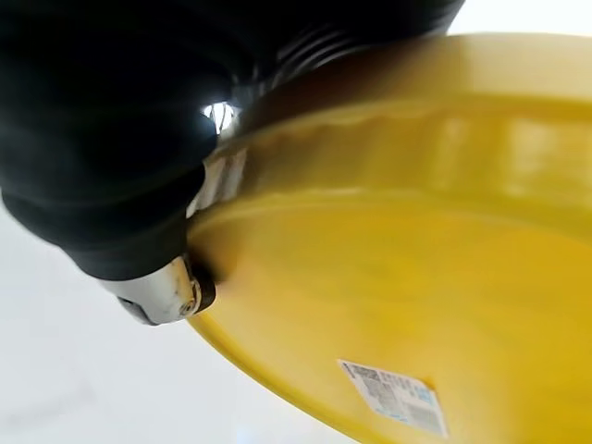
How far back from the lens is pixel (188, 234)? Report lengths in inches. 3.9 inches
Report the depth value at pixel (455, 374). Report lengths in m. 0.143 metres
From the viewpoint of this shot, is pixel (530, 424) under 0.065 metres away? No
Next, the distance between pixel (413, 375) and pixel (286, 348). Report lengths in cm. 6.7 centimetres
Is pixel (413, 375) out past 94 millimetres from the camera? Yes
